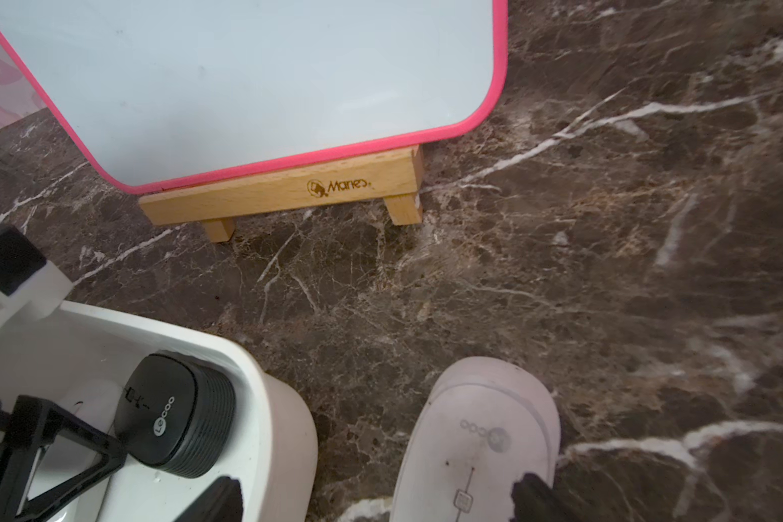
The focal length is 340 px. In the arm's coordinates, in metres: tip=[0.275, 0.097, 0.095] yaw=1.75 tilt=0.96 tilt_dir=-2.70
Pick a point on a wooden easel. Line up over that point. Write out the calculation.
Wooden easel: at (284, 194)
Going straight down, the gripper lands at: (418, 491)
Offset right in the picture ≈ -0.064 m
Offset up in the picture ≈ 0.142 m
Picture right, in the arm's axes = (cos(yaw), sin(yaw)) = (cos(1.75), sin(1.75)) = (-0.178, 0.984)
Picture up, in the arm's axes = (-sin(yaw), cos(yaw)) = (-0.984, -0.178)
Move = offset right × picture right + offset up × picture up = -0.064 × (-0.178, 0.984) + 0.142 × (-0.984, -0.178) = (-0.128, -0.088) m
Goal = tip + move = (0.275, 0.097) + (-0.128, -0.088) = (0.147, 0.009) m
Length of the move = √((-0.128)² + (-0.088)²) = 0.155 m
Lined up before moving (within 0.02 m)? 0.155 ≥ 0.02, so no
